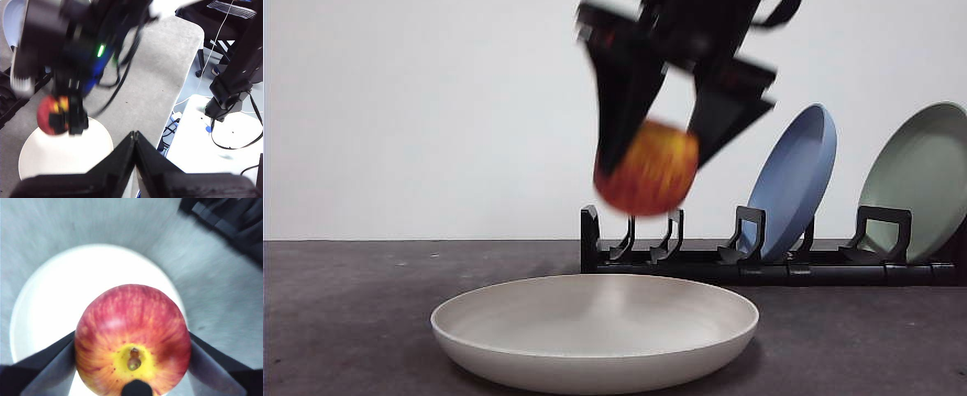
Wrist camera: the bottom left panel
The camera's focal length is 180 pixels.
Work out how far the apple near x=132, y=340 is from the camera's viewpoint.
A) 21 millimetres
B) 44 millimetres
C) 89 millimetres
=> C)
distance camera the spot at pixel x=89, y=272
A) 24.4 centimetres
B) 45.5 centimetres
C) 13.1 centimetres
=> A)
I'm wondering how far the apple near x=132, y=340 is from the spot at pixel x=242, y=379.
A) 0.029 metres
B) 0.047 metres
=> B)
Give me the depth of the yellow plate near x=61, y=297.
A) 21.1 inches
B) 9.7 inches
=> B)
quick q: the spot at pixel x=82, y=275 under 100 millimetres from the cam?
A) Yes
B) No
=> B)
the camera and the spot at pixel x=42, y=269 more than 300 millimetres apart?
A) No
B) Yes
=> A)
